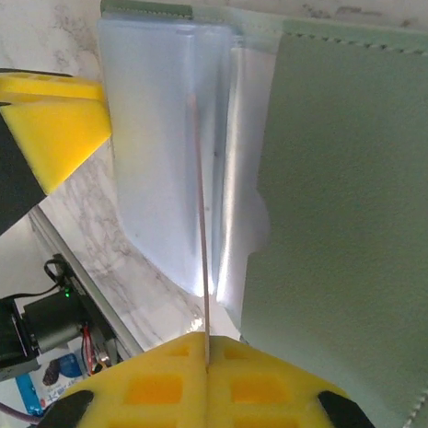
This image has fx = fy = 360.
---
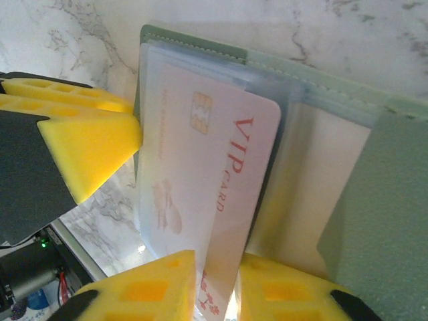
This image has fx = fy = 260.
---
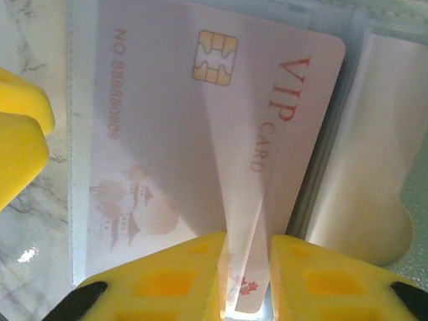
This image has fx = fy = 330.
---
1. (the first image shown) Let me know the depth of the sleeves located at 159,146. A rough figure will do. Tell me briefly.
Somewhere near 12 cm.
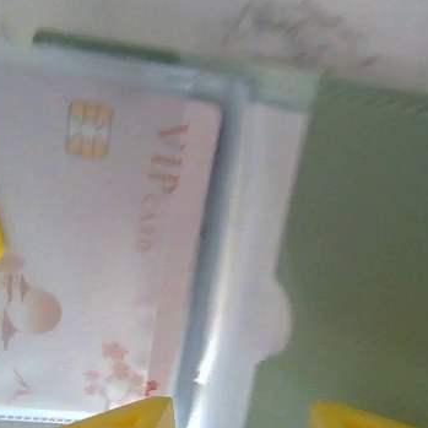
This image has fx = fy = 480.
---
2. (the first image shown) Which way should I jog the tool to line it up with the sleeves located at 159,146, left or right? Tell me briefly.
Hmm, left.
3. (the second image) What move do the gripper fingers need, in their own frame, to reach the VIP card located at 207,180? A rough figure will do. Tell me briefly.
0 cm left, 3 cm up and 1 cm forward, relative to the hand.
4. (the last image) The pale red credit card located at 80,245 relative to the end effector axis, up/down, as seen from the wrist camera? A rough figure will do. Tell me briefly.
Just 2 cm up.
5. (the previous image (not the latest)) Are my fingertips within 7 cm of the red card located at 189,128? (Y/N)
Y
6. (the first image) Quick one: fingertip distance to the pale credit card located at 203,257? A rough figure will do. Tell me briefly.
roughly 3 cm
